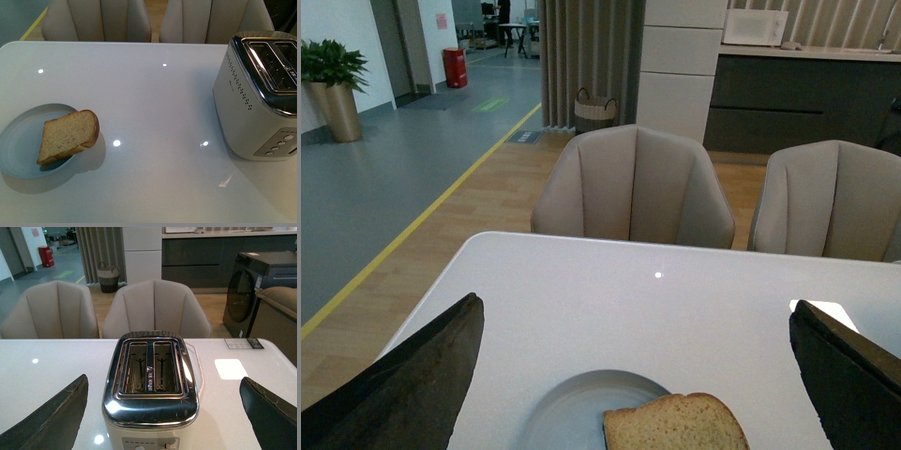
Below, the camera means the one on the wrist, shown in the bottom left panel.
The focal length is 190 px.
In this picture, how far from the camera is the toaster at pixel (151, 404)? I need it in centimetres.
about 27.3 centimetres
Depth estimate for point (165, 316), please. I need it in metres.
about 0.921 metres
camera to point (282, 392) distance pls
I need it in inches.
about 21.2 inches
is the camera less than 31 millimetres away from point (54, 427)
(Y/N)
N
